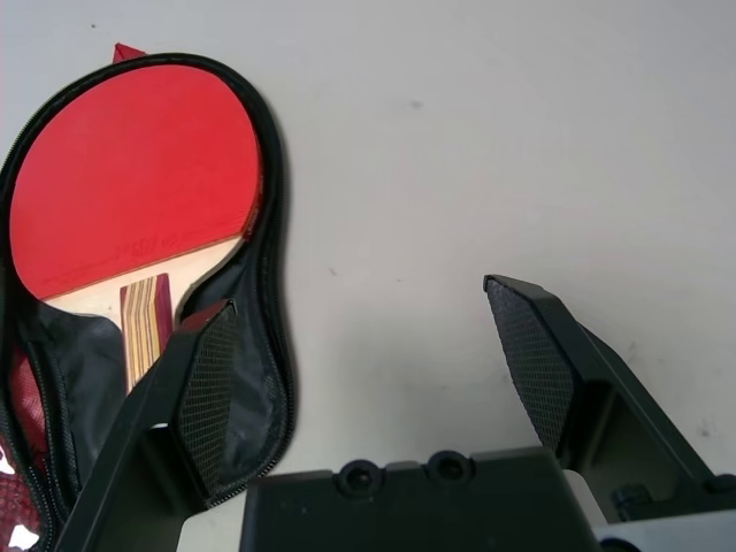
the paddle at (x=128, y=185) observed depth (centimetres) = 25
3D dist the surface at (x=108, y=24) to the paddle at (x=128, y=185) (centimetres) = 13
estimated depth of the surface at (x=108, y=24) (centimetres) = 30
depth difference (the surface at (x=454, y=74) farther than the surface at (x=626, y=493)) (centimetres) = 19
